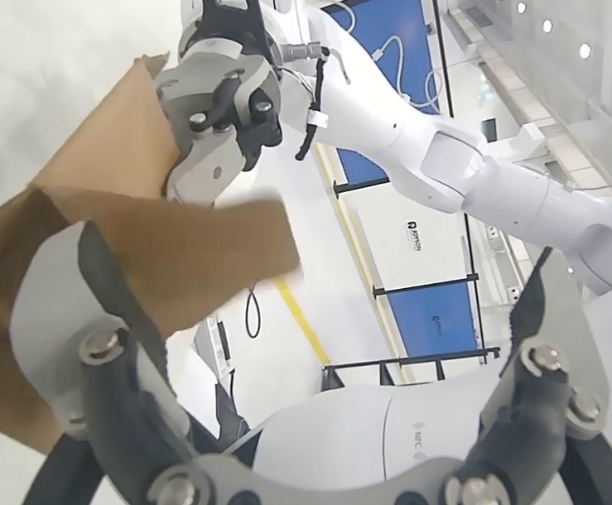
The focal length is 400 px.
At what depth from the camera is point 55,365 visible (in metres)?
0.086

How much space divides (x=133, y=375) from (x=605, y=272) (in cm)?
59.3

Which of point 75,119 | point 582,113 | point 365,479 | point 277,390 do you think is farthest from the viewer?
point 582,113

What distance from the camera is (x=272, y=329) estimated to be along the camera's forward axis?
204.1cm

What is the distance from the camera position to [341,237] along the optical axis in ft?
12.079

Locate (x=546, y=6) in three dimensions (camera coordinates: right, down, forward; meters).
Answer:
(3.457, -3.551, 5.176)

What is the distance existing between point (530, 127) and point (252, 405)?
17.815 ft

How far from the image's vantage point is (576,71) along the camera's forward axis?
5019mm

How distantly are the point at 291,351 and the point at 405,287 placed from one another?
2317 millimetres

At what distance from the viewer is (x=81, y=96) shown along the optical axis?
36.6 centimetres

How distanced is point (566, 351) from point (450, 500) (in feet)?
0.159

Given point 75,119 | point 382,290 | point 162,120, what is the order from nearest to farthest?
point 162,120
point 75,119
point 382,290

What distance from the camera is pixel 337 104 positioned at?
0.375 metres

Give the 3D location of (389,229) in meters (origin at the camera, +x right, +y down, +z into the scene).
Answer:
(0.826, -0.224, 3.876)

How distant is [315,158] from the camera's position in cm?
330.8

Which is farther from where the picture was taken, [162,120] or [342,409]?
[342,409]

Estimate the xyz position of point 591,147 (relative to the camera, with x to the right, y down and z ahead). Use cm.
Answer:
(383.2, -139.8, 491.3)

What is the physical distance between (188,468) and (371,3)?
309.5 cm

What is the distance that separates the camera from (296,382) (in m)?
2.203

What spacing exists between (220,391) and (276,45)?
83.8cm

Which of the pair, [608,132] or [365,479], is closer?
[365,479]

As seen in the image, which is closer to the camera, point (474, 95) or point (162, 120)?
point (162, 120)

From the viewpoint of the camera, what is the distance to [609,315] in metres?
0.359
